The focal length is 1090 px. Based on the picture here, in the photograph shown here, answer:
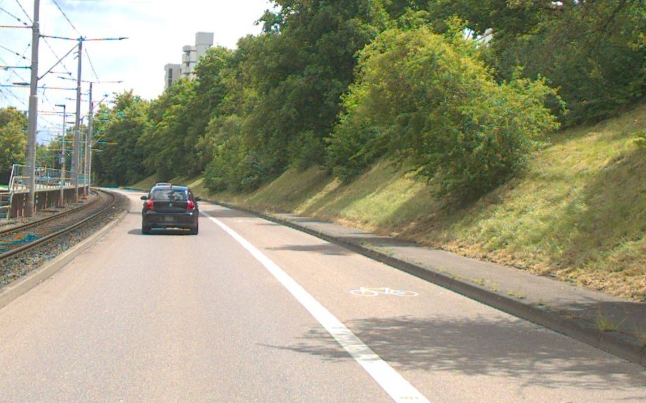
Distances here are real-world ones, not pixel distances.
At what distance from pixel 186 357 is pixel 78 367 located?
107 cm

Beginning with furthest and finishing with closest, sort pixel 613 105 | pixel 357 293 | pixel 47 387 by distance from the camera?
pixel 613 105 > pixel 357 293 > pixel 47 387

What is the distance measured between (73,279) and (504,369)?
9159 millimetres

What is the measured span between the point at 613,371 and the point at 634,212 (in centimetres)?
890

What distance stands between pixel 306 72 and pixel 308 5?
3.26 metres

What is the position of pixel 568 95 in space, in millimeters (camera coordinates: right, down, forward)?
(6917, -2880, 31484)

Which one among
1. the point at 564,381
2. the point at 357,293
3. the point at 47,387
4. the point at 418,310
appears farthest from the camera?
the point at 357,293

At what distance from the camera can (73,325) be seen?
11.5 m

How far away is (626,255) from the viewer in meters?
16.2

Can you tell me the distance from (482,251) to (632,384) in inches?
511

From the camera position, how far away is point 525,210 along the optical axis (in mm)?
23521

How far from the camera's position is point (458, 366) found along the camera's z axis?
31.5 feet

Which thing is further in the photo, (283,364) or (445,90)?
(445,90)

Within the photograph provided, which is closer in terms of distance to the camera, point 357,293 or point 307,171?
point 357,293

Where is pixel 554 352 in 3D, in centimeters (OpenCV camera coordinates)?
(217, 136, 1055)

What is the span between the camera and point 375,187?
4182cm

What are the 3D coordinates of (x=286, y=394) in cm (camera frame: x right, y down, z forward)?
(-27, 137, 812)

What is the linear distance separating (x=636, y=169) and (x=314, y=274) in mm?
6121

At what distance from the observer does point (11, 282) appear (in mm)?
15053

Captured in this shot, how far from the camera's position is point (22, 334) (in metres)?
10.9

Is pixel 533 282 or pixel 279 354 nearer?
pixel 279 354

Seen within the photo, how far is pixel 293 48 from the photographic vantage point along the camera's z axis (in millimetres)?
55470

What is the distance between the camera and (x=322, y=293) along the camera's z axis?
15787 millimetres
